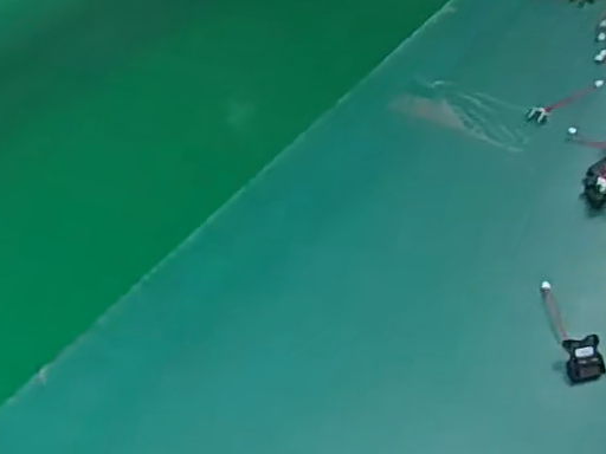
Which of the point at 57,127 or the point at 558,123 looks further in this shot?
the point at 57,127

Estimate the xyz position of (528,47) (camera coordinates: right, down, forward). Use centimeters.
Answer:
(17.9, -14.3, 59.7)

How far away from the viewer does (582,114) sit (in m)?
0.543

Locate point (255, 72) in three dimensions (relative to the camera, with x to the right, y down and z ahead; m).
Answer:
(-0.052, -0.169, 0.836)

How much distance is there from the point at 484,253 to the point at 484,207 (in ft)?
0.119

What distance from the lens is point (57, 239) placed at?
87.7 cm

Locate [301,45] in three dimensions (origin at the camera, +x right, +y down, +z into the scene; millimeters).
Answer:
(-2, -198, 827)

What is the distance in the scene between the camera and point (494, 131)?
0.549 metres

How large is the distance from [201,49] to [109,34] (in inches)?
3.84

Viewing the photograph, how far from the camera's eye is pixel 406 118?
559 millimetres

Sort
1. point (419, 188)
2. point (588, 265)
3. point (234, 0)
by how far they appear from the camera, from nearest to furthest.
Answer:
point (588, 265), point (419, 188), point (234, 0)

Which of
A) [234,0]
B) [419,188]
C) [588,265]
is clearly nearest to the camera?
[588,265]

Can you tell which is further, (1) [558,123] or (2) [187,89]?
(2) [187,89]

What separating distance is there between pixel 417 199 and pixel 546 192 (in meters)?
0.088

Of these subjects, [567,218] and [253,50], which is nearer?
[567,218]

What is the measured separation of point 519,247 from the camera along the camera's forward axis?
48.5cm

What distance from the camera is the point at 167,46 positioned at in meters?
0.834

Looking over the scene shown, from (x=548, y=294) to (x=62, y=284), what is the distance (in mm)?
605

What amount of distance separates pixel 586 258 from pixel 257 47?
474mm

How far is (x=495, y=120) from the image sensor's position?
556 mm

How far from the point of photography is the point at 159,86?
33.31 inches

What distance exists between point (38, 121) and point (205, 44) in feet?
0.658

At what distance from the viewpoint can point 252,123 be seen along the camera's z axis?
2.779ft
